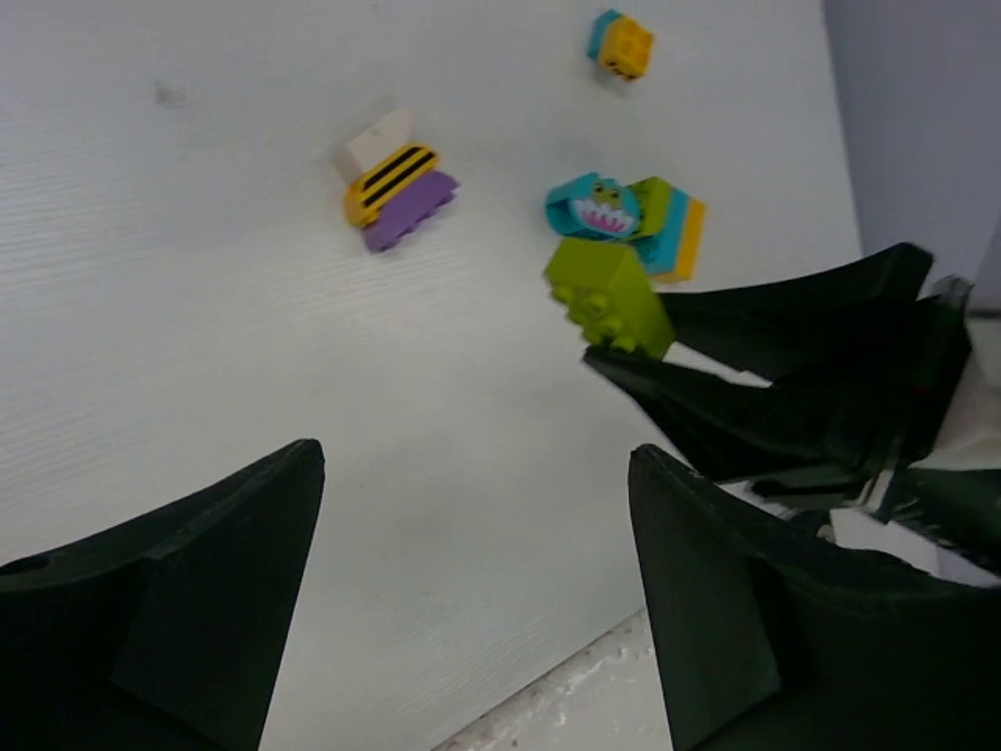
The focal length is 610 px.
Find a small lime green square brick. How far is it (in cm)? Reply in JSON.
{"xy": [599, 280], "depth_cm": 22.0}
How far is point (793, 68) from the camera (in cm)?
58.4
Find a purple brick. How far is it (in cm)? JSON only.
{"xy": [432, 188], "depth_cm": 36.9}
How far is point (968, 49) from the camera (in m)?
0.554
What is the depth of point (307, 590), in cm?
37.0
